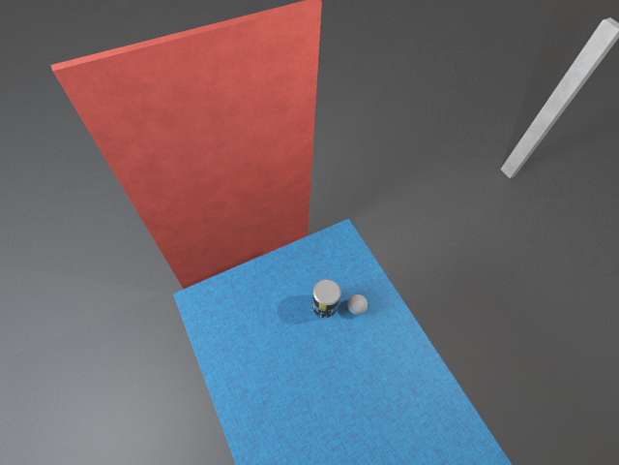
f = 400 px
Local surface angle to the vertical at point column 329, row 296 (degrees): 89 degrees
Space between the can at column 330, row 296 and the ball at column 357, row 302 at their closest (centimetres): 2.6 centimetres
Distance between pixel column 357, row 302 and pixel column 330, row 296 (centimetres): 9.6 centimetres
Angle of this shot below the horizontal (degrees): 59 degrees
